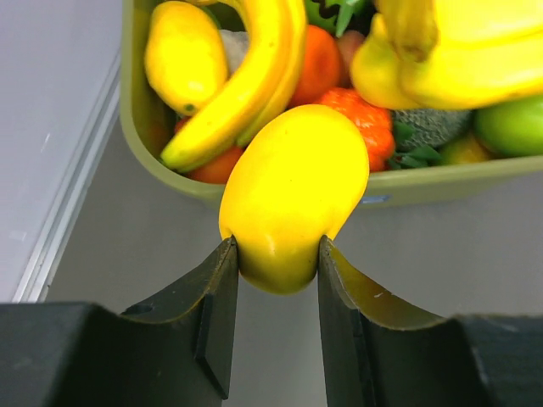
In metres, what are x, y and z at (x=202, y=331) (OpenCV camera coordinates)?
(-0.017, 0.029, 0.074)

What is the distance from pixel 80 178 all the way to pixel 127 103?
0.759 ft

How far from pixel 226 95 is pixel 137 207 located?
21.8 cm

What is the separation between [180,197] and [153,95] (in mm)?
145

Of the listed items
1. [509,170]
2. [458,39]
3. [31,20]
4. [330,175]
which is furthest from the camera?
[31,20]

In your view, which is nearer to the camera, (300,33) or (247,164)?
(247,164)

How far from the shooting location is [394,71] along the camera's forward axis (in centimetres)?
19.5

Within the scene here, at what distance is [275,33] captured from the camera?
229 mm

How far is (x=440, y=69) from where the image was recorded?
0.605ft

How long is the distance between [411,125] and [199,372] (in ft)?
0.882

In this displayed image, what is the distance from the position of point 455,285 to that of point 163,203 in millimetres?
343

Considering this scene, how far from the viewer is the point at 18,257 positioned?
38.3 centimetres

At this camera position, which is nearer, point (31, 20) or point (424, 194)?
point (424, 194)

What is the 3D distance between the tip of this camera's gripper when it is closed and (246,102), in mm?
122

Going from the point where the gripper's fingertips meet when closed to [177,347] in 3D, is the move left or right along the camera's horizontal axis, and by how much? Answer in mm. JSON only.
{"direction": "left", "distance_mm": 18}

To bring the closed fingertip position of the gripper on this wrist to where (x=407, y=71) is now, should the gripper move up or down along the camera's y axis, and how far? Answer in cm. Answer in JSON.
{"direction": "up", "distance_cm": 9.5}

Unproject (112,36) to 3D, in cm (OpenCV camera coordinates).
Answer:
(-23.0, -23.6, 46.2)

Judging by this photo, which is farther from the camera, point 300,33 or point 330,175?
point 300,33

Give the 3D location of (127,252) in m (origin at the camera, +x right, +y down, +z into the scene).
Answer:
(-0.167, 0.054, 0.372)

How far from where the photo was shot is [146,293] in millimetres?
359

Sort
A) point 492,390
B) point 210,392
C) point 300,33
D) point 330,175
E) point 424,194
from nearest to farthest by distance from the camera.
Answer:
1. point 492,390
2. point 210,392
3. point 330,175
4. point 300,33
5. point 424,194

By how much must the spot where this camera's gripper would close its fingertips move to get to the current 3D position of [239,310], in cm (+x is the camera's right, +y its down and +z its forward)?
(-4.0, 9.5, 20.4)

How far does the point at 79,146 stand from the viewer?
0.433m

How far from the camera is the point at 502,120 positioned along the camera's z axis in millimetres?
251

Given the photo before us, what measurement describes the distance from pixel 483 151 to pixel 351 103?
0.138m

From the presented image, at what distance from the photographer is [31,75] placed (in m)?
0.353

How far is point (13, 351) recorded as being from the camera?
0.032 m
